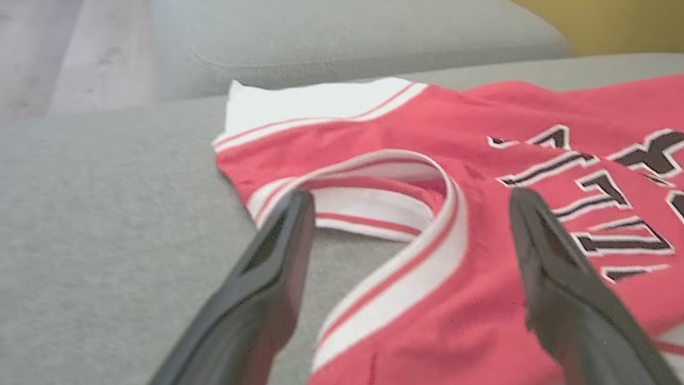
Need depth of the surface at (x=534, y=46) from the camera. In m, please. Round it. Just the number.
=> 0.65
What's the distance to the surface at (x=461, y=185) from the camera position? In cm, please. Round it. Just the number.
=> 24
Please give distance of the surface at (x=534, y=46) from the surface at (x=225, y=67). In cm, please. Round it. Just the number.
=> 41
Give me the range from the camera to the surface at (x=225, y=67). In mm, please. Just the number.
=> 549
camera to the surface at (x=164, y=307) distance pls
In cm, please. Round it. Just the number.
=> 20
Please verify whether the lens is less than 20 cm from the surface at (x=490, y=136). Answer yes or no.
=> No
